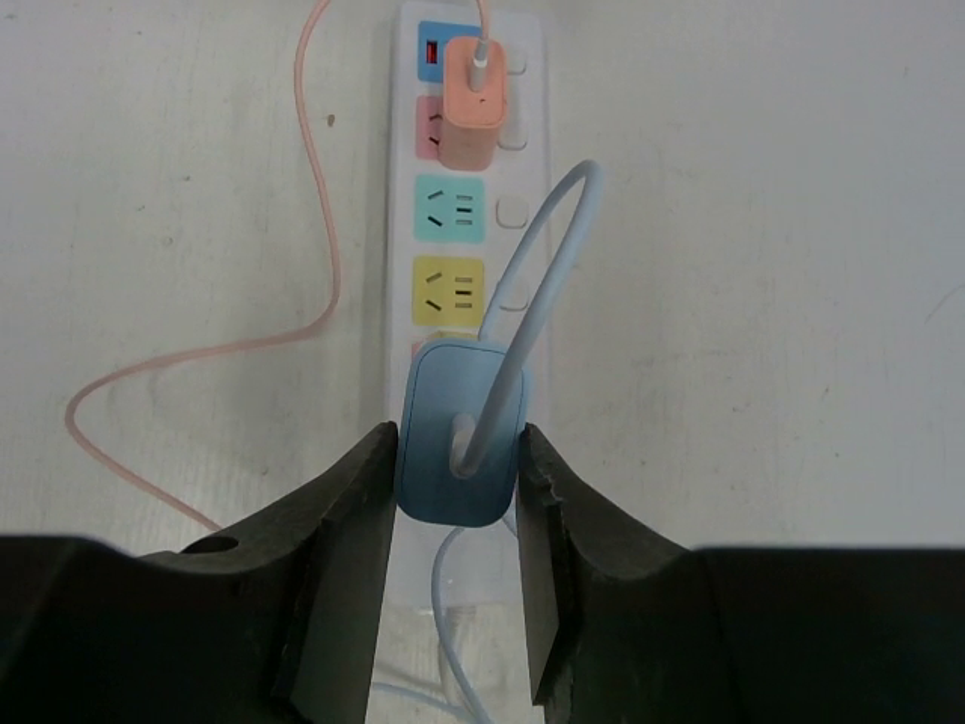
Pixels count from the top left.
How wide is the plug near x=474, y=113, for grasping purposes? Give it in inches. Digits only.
1.1
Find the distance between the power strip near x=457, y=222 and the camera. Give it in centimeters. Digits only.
28.7
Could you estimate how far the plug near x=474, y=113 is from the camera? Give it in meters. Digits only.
0.252
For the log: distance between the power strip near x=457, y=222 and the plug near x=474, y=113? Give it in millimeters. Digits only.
52
